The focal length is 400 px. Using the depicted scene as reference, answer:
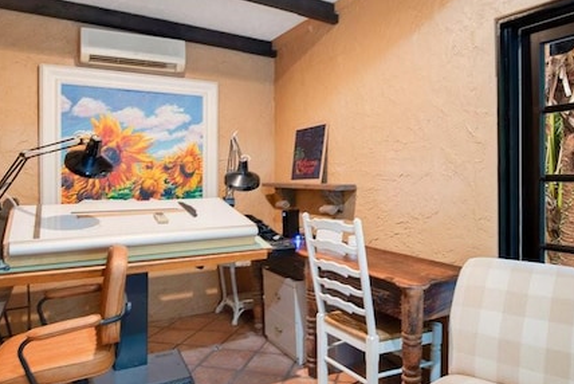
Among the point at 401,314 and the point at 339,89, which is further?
the point at 339,89

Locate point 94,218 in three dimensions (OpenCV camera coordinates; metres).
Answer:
(-1.09, 0.15, 2.27)

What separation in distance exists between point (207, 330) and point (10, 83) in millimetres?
2357

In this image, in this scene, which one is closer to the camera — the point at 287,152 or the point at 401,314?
the point at 401,314

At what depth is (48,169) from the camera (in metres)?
2.99

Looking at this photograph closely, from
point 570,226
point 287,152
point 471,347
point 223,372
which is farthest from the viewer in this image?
point 287,152

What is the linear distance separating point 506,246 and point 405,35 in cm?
137

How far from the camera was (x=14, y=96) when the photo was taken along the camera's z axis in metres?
2.89

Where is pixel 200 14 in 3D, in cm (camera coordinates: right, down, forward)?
(-69, -142, 315)

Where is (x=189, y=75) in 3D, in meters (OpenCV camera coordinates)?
(-0.85, -1.02, 3.49)

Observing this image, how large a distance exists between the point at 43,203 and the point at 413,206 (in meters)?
2.64

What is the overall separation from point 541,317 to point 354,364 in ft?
4.68

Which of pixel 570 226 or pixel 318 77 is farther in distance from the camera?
pixel 318 77

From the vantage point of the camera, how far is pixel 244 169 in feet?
9.17

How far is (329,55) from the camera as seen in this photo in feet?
10.2

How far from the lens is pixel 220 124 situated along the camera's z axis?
3.65 metres

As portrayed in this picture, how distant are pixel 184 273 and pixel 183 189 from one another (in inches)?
29.6

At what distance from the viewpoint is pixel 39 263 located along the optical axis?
1.80 metres

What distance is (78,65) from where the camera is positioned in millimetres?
3070

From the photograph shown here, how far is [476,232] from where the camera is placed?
6.74 feet

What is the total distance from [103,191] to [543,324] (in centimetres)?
297

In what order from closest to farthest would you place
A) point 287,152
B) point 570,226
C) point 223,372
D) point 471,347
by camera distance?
point 471,347, point 570,226, point 223,372, point 287,152

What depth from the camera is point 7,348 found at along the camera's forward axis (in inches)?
70.7
